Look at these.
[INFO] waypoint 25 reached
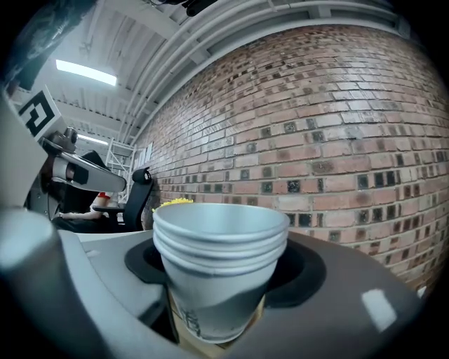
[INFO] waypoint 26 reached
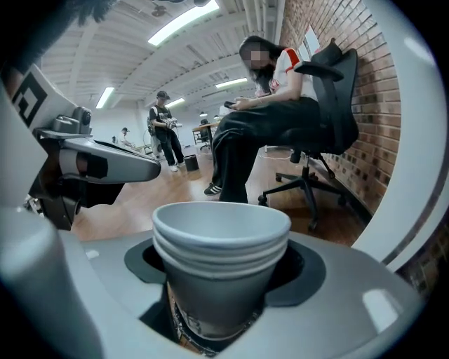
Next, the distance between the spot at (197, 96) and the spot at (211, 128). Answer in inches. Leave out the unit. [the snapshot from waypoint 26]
128.4

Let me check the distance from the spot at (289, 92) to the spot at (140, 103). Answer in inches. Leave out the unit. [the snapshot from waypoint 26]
209.2

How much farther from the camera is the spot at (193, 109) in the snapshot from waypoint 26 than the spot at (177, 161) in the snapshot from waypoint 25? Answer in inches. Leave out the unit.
135.9

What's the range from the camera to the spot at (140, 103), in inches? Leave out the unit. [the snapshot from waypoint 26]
126.4

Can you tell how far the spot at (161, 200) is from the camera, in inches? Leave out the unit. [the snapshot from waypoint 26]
39.4

